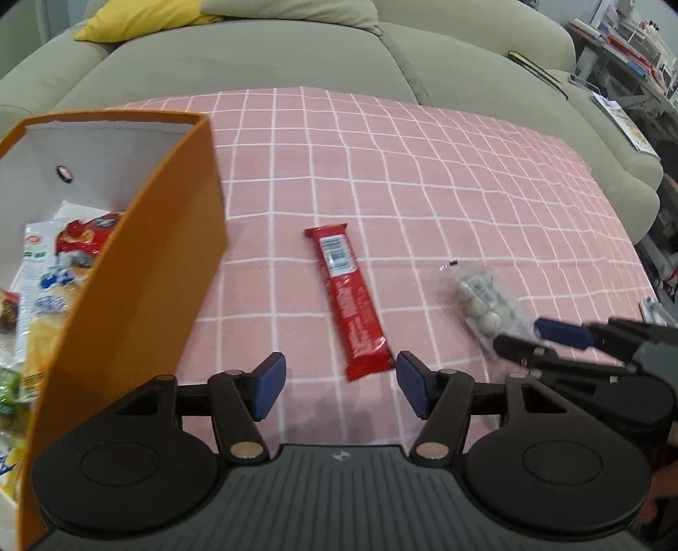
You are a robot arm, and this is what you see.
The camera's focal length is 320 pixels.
How far off is pixel <544, 132> from whoever took this picture? Report lengths in mm.
Around 510 mm
Find the distance between pixel <202, 31> and the camera. Report lengths in mm.
Around 479 mm
Estimate, in the real 3D scene, the distance from pixel <465, 79> to pixel <553, 289>. Report lengths in mm.
Around 519 mm
Would pixel <465, 79> be farther from the viewpoint than pixel <553, 289>?
Yep
distance from camera to pixel <376, 111>? Report lengths in mm.
Around 385 mm
How far from pixel <272, 80> is pixel <523, 328>? Report lengths in mm.
Around 460 mm
Distance of pixel <523, 328> from the lens? Report lengths in mm.
Around 212 mm
Pixel <272, 80> — depth? Report lengths in mm.
Around 401 mm
